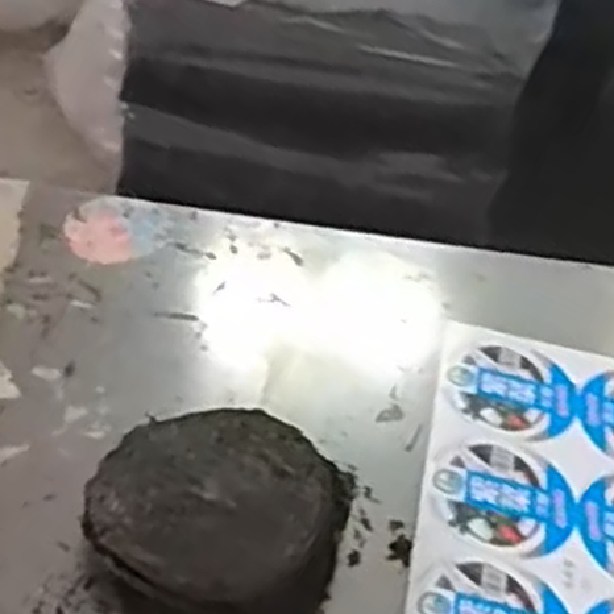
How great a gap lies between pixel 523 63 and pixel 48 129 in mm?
1113

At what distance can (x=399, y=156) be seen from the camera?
6.043 ft

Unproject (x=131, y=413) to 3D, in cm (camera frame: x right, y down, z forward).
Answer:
(-17.6, 10.6, 100.4)

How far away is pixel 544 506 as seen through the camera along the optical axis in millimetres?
981

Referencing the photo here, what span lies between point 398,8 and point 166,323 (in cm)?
89.7

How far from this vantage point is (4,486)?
0.911m

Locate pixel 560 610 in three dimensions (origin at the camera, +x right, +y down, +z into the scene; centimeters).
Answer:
(21.4, 26.1, 90.3)

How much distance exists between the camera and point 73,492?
3.020 ft

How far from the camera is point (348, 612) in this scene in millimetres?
889

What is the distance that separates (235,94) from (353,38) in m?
0.218

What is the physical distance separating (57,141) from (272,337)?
56.40 inches

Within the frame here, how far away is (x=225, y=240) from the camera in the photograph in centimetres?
119.0

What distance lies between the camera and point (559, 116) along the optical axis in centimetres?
201.5

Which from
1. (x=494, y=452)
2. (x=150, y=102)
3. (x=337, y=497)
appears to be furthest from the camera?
(x=150, y=102)

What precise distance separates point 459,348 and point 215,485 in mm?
359

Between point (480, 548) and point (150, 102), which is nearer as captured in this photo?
point (480, 548)

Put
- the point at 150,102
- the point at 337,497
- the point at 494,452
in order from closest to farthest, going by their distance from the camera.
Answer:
1. the point at 337,497
2. the point at 494,452
3. the point at 150,102

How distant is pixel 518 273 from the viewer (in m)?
1.257

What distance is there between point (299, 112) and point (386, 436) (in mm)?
933

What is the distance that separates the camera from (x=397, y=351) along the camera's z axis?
1108 mm

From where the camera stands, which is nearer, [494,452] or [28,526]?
[28,526]

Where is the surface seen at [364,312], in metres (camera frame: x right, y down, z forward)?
(0.060, 0.008, 1.140)
